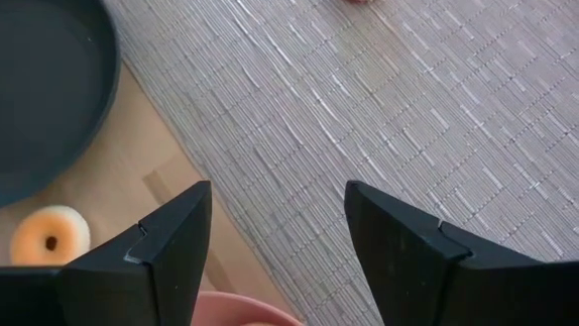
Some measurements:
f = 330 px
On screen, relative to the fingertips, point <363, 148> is higher.
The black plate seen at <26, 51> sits 250 millimeters from the camera.
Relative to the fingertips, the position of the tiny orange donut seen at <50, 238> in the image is lower.
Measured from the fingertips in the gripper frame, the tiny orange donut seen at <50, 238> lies 144 millimeters left, 77 millimeters down and 81 millimeters forward.
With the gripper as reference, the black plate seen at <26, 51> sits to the left.
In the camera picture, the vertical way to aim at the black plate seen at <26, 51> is up.
